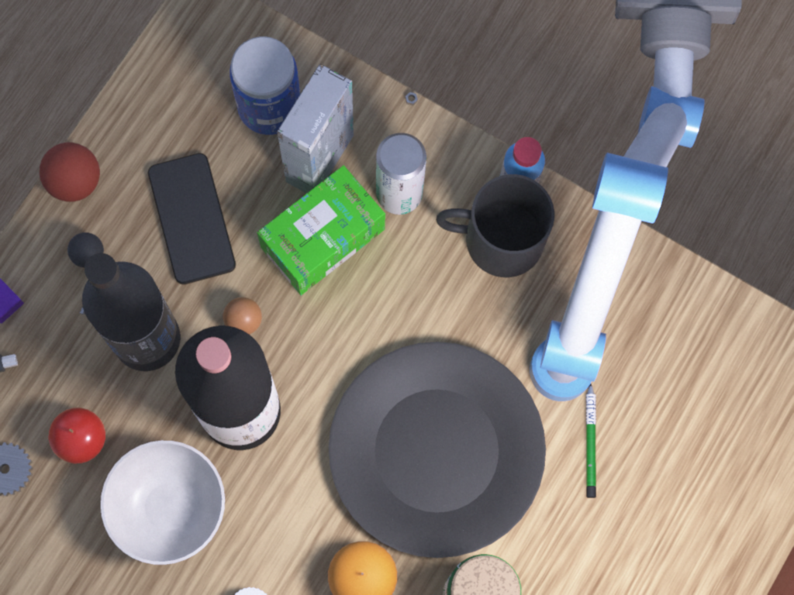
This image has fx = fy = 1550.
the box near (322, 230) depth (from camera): 1.69 m
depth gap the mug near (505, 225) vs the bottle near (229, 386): 0.32 m
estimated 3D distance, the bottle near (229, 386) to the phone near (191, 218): 0.36 m
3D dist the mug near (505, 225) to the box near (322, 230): 0.22 m
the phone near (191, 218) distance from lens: 1.75 m
